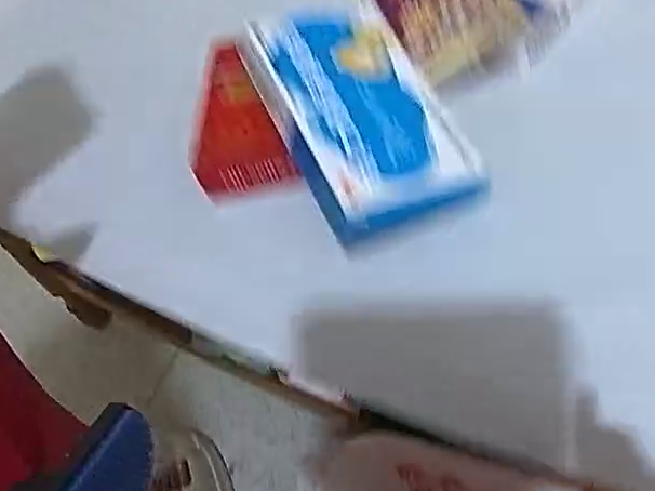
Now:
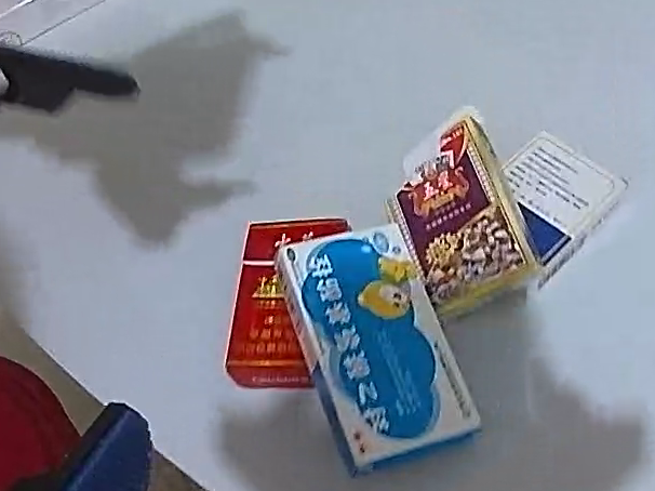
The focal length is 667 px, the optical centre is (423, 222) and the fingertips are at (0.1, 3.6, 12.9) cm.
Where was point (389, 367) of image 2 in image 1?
[374, 117]
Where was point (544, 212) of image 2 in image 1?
out of view
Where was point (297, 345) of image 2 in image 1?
[271, 126]
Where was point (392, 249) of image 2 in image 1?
[365, 16]
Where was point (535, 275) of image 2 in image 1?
[522, 33]
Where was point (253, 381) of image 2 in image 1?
[223, 178]
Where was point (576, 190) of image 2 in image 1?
out of view
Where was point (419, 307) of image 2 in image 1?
[400, 63]
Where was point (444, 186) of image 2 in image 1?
out of view
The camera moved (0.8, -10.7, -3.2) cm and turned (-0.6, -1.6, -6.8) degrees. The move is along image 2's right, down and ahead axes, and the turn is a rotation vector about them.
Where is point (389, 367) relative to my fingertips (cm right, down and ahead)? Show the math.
In image 1: (374, 117)
Lens distortion: small
Without the rotation = (374, 117) rotated by (0.6, 1.6, 6.8) degrees = (406, 106)
Parallax in y = 106 - 367 = -261 px
Pixels from centre = 106 - 222 = -116 px
Depth = (focal length * move down - pixels from centre * move ahead) / parallax = (667 * (-10.7) - (-116) * (-3.2)) / (-261) = (-7136.9 - 371.2) / (-261) = -7508.1 / (-261) = 28.8 cm
Right of the camera = (x - centre x) * depth / focal length = (389 - 423) * 28.8 / 667 = -1.5 cm
Down from the camera = (y - centre y) * depth / focal length = (367 - 222) * 28.8 / 667 = 6.3 cm
Offset = (right, down, depth) - fingertips = (-1.5, 6.3, 28.8) - (0.1, 3.6, 12.9) = (-1.6, 2.7, 15.9) cm
Between the fingers? no
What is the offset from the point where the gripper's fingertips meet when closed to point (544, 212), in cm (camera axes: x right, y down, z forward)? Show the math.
In image 1: out of view, so can't triangulate
Estimated depth: about 34.2 cm
Right of the camera = (x - centre x) * depth / focal length = (544 - 423) * 34.2 / 667 = 6.2 cm
Down from the camera = (y - centre y) * depth / focal length = (212 - 222) * 34.2 / 667 = -0.5 cm
Offset = (right, down, depth) - fingertips = (6.2, -0.5, 34.2) - (0.1, 3.6, 12.9) = (6.1, -4.1, 21.3) cm
Between the fingers? no
